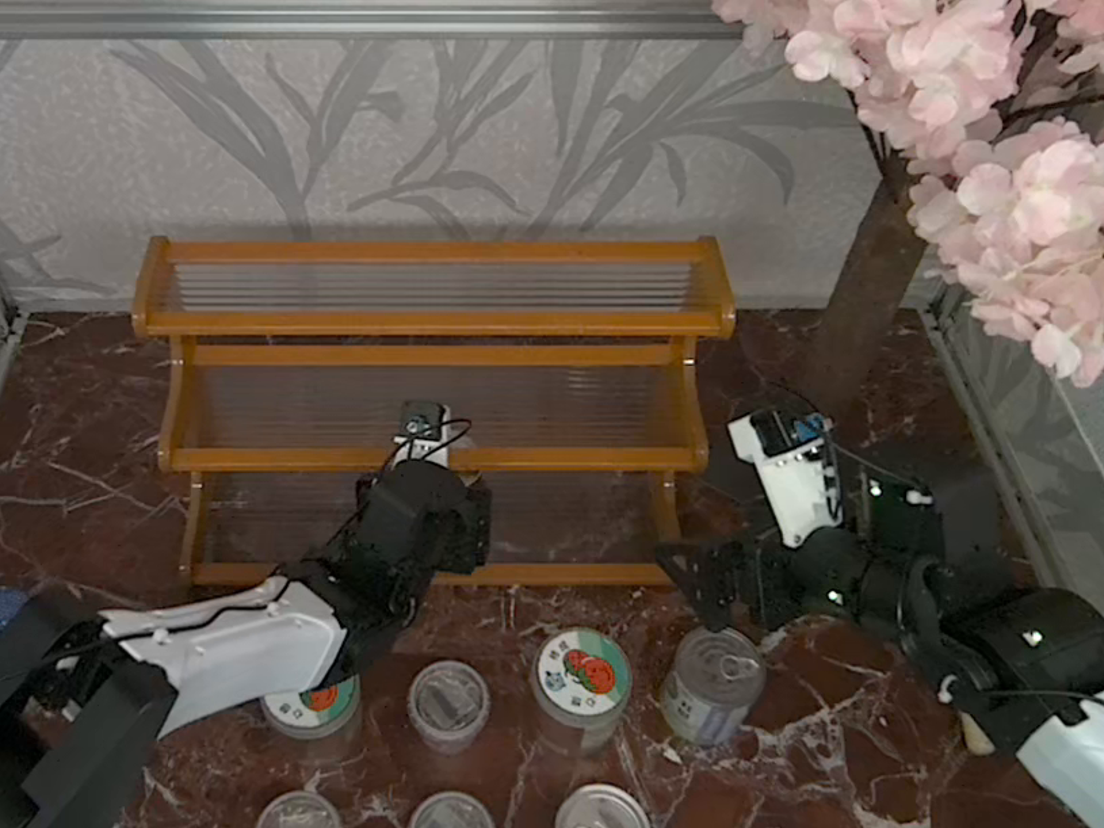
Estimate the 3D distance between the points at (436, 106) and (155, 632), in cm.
71.2
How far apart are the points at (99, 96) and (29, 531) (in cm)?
46.2
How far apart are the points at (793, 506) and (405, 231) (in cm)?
65.5
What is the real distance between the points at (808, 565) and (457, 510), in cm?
23.5
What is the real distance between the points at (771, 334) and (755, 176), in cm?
19.5
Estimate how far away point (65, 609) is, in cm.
50.4
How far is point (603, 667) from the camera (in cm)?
84.6
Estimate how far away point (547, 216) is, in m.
1.181
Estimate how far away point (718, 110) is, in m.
1.072
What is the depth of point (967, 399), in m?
1.185
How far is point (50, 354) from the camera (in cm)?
119.2
